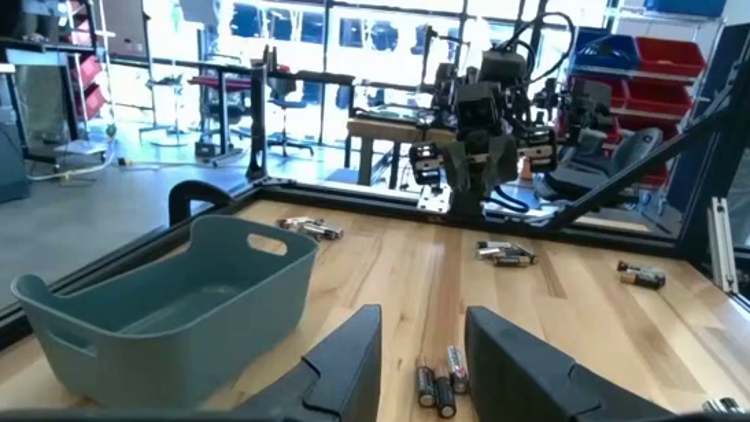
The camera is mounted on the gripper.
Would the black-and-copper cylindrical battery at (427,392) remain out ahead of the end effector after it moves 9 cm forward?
Yes.
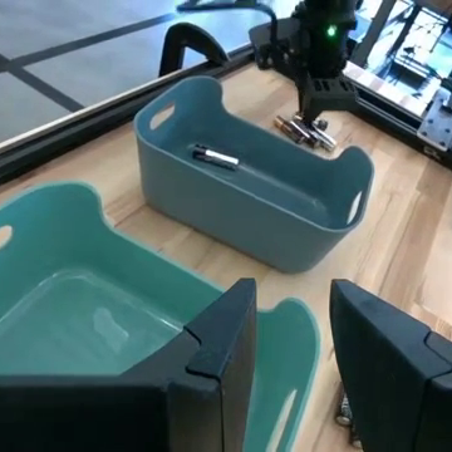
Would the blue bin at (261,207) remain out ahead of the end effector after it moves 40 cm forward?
No.
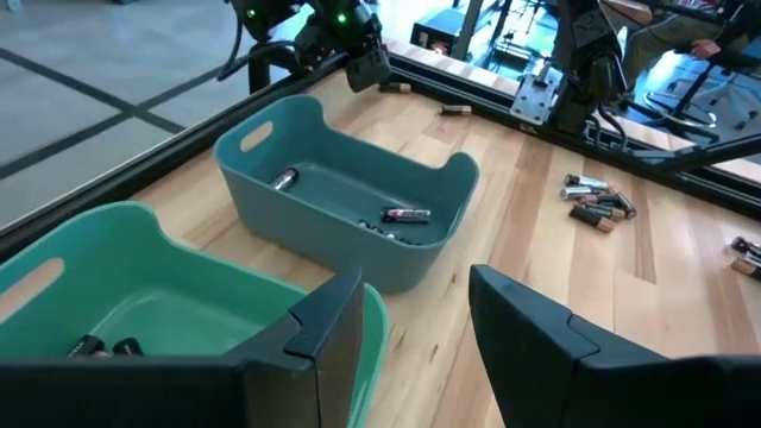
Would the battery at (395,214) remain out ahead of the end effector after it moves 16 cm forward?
Yes.
